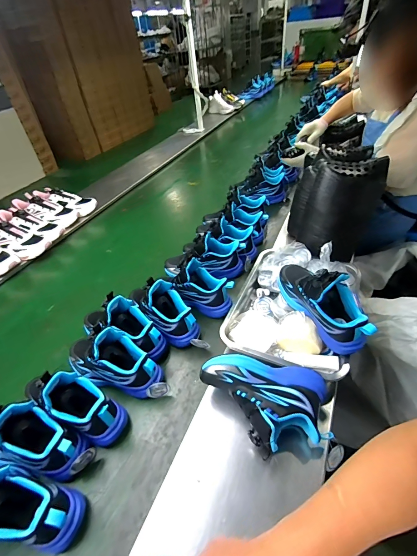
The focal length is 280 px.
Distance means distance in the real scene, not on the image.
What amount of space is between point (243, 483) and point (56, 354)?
566mm

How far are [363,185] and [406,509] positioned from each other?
26.18 inches

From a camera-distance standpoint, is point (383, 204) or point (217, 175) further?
point (217, 175)

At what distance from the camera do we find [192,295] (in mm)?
728

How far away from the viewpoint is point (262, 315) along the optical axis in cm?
67.4

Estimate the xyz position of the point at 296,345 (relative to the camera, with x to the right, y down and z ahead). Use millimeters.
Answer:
(186, 144, 596)

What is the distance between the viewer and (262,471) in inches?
18.61

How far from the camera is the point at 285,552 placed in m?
0.26

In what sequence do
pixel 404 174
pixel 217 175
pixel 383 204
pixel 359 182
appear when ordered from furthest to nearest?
1. pixel 217 175
2. pixel 383 204
3. pixel 404 174
4. pixel 359 182

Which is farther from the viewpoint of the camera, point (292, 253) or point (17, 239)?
point (17, 239)

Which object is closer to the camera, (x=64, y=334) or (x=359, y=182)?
(x=359, y=182)

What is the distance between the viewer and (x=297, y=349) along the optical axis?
0.60 metres

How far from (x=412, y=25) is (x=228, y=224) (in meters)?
0.69

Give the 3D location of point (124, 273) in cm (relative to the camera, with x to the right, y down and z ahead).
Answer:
(-27.6, -1.6, 92.8)

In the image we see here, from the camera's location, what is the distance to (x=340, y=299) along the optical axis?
571 millimetres

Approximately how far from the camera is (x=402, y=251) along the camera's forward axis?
111.0cm

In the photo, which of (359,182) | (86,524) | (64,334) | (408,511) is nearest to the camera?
(408,511)

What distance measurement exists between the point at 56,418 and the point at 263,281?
53.9 cm

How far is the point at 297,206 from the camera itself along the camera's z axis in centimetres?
88.6

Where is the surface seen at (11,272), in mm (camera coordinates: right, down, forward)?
(-679, -20, 970)

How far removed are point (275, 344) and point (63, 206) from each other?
1023 millimetres

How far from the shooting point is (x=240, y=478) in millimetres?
466

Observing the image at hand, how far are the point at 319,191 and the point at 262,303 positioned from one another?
1.100 ft
